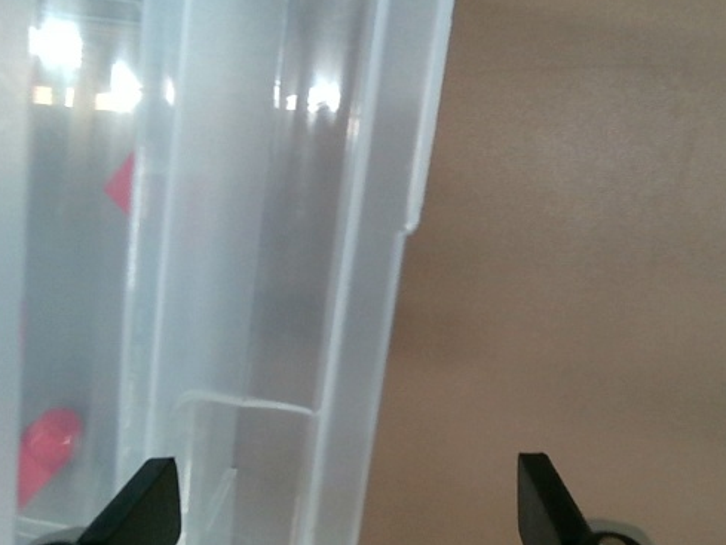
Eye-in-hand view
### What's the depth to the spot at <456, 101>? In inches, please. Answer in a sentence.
I'd say 11.6 in.

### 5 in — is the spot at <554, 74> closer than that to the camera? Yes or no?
no

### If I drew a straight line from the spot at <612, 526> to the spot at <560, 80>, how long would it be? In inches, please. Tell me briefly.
9.9 in

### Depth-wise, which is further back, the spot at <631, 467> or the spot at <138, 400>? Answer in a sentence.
That's the spot at <631, 467>.

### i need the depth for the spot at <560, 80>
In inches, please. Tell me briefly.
Close to 11.3 in.

